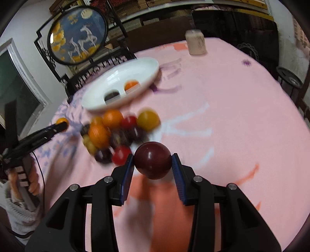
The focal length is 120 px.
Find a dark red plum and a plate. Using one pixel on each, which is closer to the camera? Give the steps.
Dark red plum: at (153, 160), depth ≈ 10.5 cm
Plate: at (135, 70), depth ≈ 37.8 cm
Compare the depths: 10.5 < 37.8
Closer to the camera: dark red plum
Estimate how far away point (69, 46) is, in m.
0.350
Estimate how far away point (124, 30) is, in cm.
39.2
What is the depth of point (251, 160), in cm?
11.2
